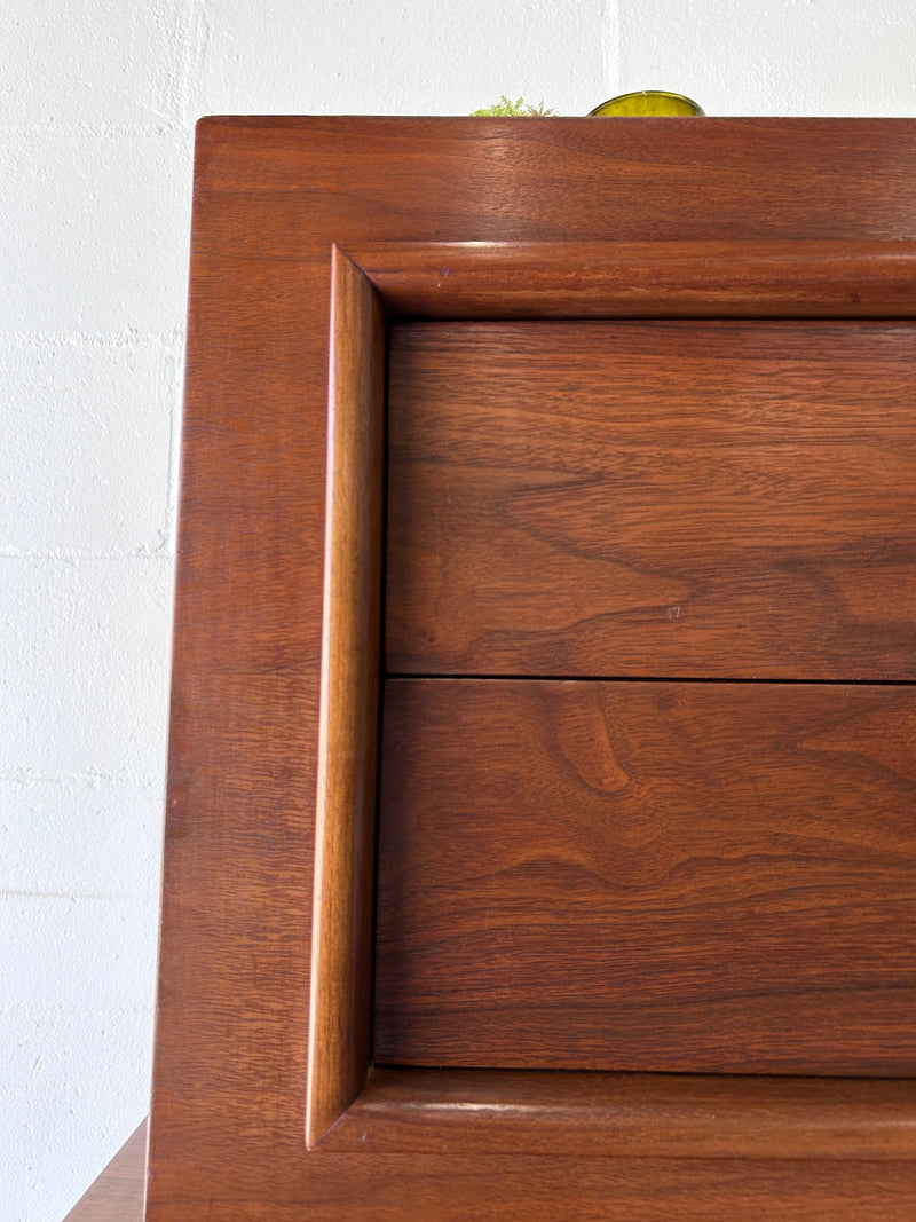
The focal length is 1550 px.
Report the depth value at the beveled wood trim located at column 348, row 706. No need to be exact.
68 centimeters
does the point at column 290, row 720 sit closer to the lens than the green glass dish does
yes
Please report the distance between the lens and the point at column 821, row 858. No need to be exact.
68 centimeters
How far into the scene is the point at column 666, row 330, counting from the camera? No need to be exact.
72 centimeters
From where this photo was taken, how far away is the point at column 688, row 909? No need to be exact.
68 centimeters
